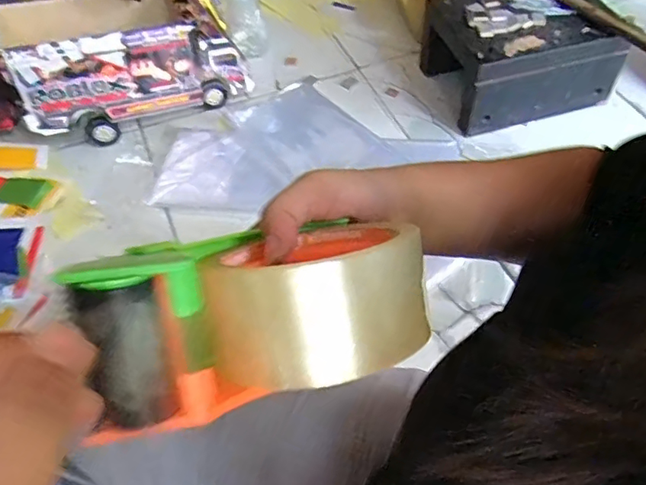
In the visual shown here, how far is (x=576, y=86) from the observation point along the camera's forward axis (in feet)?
2.817

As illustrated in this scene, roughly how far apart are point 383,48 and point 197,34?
1.206 ft

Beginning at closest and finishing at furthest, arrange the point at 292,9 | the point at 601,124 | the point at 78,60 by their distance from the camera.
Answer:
the point at 78,60 → the point at 601,124 → the point at 292,9

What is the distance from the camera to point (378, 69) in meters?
0.975

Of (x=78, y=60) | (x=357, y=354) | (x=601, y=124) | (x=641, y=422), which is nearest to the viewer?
(x=357, y=354)

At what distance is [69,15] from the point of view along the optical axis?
0.840 metres

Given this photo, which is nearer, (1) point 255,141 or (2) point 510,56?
(2) point 510,56

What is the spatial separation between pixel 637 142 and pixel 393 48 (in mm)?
762

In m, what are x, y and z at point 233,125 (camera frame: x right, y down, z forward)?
(-0.141, -0.187, 0.883)

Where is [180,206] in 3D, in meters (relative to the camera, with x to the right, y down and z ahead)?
(-0.208, -0.052, 0.812)

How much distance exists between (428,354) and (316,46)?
0.648 m

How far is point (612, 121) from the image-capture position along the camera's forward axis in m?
0.947

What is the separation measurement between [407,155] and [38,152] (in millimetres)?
584

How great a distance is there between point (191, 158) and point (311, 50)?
1.088ft

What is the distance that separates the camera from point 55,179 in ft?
2.749

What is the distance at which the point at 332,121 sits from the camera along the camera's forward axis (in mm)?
886

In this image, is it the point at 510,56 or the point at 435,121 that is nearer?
the point at 510,56

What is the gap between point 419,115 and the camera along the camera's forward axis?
2.975ft

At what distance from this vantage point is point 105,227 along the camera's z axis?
806 millimetres

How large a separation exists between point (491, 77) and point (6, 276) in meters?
0.738

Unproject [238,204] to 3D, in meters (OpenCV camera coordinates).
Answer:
(-0.122, -0.055, 0.795)

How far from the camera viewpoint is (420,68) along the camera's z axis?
0.962 m
